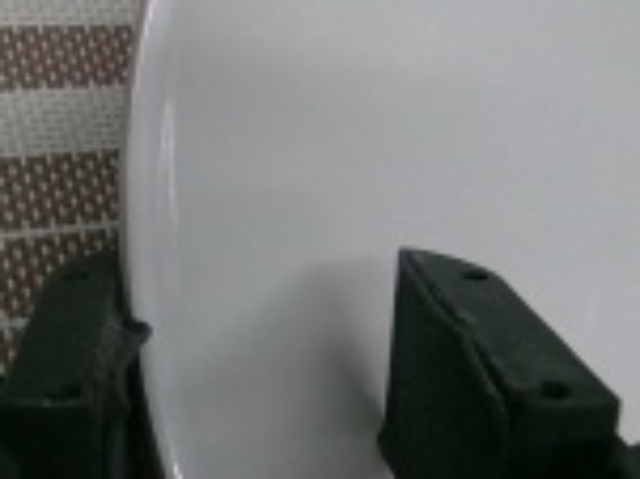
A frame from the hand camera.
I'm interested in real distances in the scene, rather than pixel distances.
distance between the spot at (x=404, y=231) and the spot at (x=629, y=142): 5.2 centimeters
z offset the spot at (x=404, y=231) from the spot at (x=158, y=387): 2.9 centimeters
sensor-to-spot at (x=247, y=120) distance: 10.4 centimeters
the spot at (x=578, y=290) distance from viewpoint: 13.7 centimeters
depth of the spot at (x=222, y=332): 9.5 centimeters
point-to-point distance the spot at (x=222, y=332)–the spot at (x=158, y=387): 1.0 centimeters
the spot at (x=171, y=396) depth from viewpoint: 8.9 centimeters
